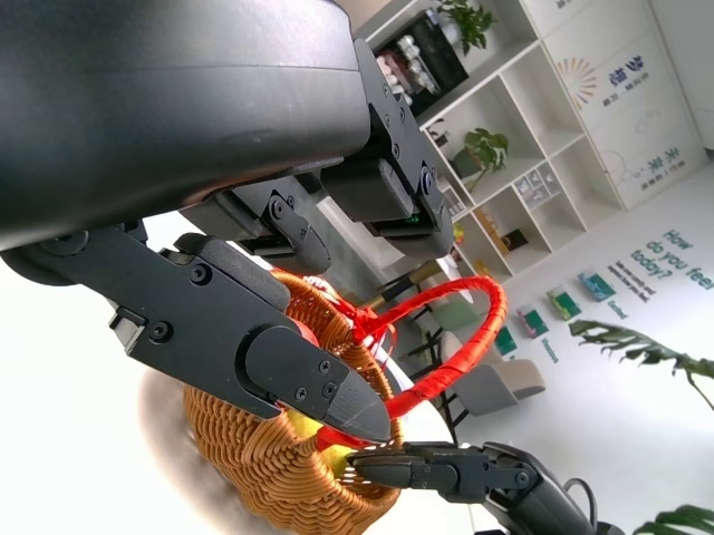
- Is the spot at pixel [86, 308] more remote from the camera than the spot at pixel [585, 456]? Return a boolean.
- false
- How much distance separates the camera from the spot at pixel [427, 114]?
- 3.21 m
- What is the distance between the camera and the spot at pixel [662, 447]?
- 2.24 m
